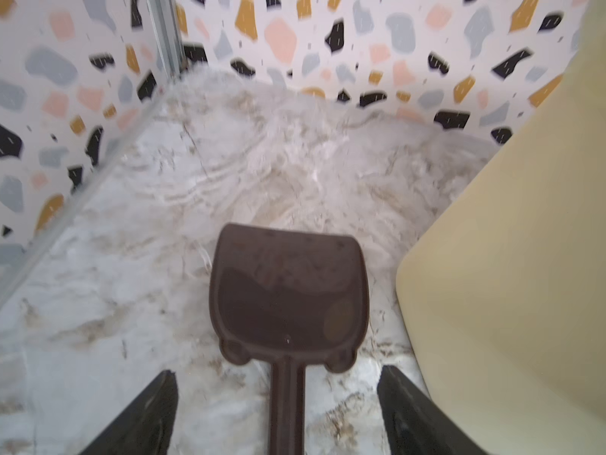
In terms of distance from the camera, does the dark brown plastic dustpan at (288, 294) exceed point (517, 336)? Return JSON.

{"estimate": true}

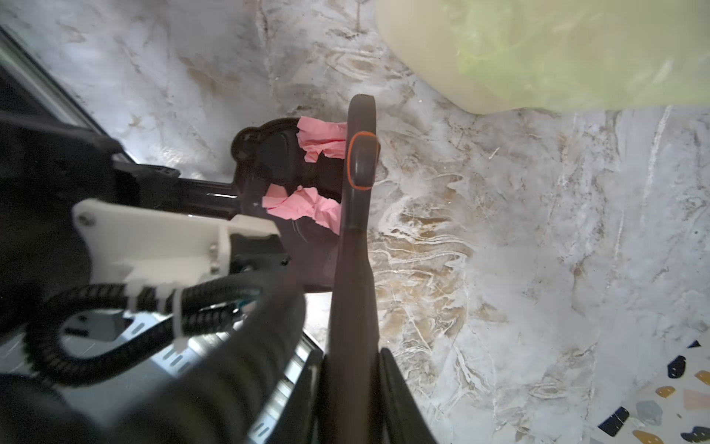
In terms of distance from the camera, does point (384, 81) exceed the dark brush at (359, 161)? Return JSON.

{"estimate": true}

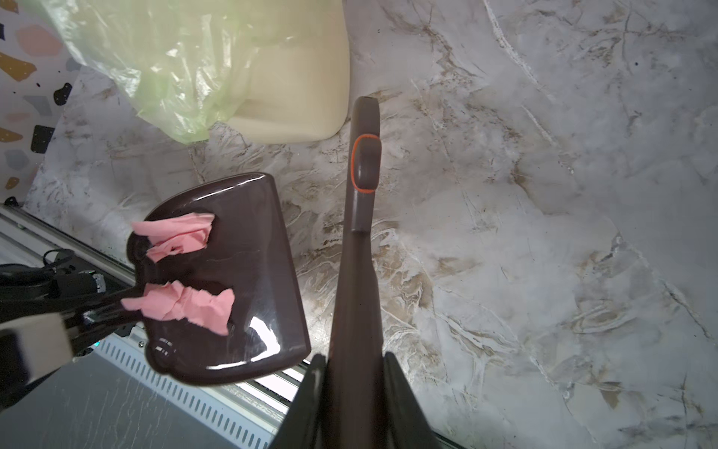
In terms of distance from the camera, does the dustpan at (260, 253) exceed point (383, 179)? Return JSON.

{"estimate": false}

